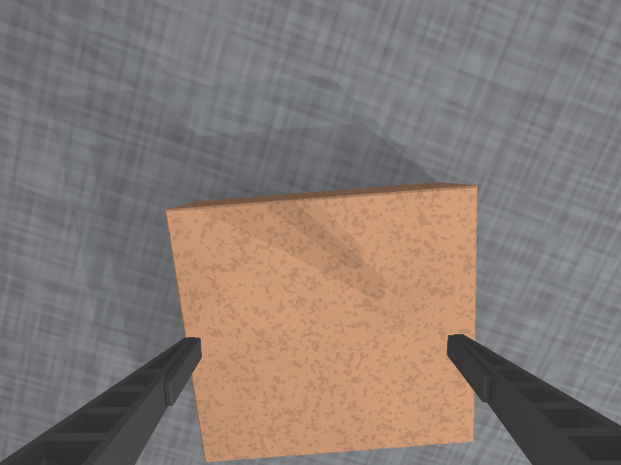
Input: From the camera, how far is the box at pixel 328,318?
Output: 13 cm
Input: Which lies at the greater depth: pixel 408,412 or pixel 470,461?
Output: pixel 470,461
Input: depth of pixel 277,128
Output: 15 cm
Input: pixel 578,345 vs pixel 439,87, which is further away
Output: pixel 578,345
Input: Now find how far pixel 578,345 is from the box at pixel 328,318.
Output: 15 cm
Input: Estimate the real-world distance between pixel 546,276 and pixel 277,128.
Output: 15 cm
